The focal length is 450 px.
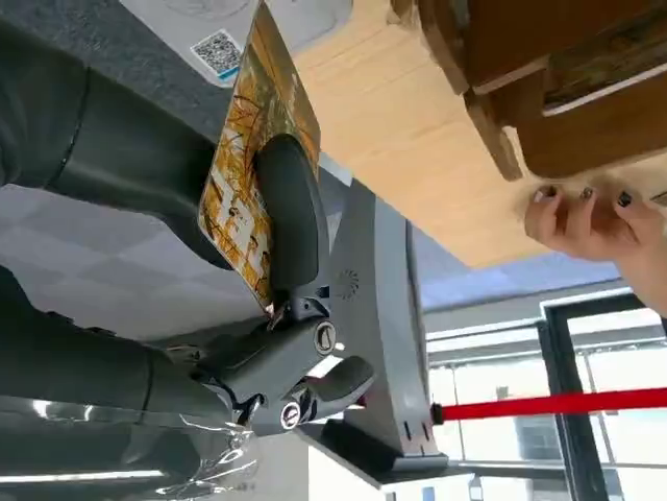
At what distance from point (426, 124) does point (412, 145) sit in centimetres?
2.4

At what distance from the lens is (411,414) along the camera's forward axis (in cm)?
120.6

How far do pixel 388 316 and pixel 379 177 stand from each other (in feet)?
3.161

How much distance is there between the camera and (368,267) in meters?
1.340

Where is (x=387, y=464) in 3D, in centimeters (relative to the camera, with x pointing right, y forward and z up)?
(11.9, 102.2, -48.2)

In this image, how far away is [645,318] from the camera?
118.36 inches

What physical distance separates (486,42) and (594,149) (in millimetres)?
43

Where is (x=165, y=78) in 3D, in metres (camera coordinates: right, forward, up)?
(-0.515, 1.336, 0.525)

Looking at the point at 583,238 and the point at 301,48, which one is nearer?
the point at 301,48

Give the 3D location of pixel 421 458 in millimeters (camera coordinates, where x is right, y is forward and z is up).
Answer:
(217, 1139, -519)

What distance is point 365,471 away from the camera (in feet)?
3.295

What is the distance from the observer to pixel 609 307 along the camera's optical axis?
120.70 inches

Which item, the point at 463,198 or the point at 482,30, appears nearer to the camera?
the point at 482,30

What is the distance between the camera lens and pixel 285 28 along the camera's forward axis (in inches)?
8.33

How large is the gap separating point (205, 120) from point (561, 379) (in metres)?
2.841

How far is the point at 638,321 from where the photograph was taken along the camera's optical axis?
3024 mm

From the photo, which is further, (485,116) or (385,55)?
(385,55)

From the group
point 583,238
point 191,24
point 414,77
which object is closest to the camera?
point 191,24

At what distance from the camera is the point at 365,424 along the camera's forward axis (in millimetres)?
1159

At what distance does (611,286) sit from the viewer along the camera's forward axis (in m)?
3.052

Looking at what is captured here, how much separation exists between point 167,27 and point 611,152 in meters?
0.189

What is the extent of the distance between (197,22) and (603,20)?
16.5 cm

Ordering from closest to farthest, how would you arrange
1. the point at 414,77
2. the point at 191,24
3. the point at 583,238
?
the point at 191,24
the point at 414,77
the point at 583,238
